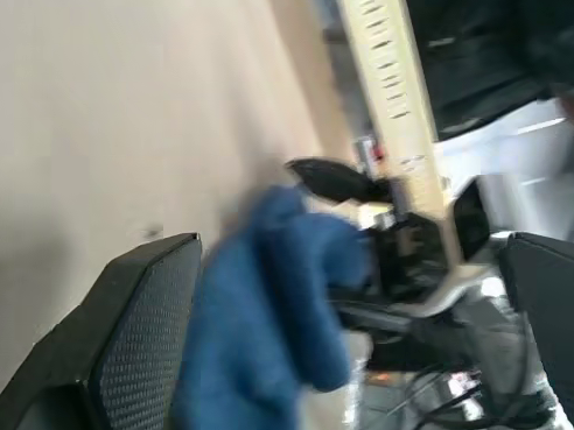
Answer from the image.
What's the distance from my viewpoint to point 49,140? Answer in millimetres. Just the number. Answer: 99
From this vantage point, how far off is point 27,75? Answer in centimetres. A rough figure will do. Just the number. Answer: 10
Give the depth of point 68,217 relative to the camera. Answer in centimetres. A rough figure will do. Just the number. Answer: 10
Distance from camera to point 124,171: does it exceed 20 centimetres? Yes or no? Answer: no
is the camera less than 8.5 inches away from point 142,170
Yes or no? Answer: yes
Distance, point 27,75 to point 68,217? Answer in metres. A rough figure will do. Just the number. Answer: 0.03
